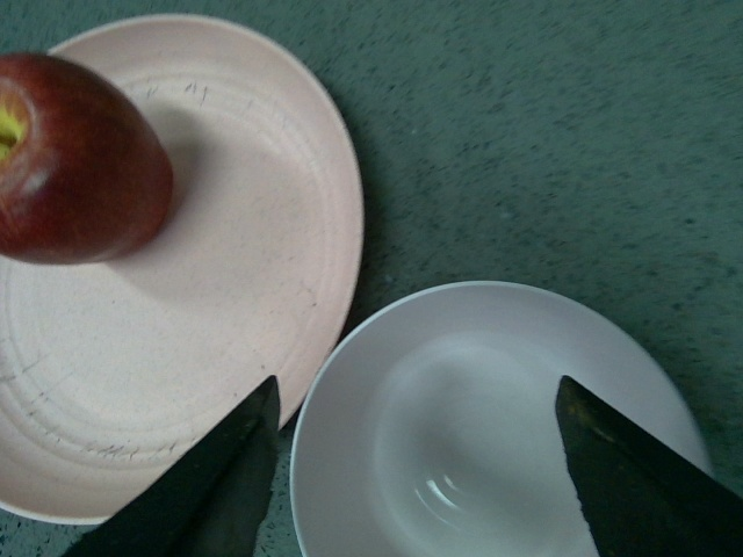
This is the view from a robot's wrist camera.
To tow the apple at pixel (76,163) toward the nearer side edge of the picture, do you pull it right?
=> no
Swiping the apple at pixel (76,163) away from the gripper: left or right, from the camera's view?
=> left
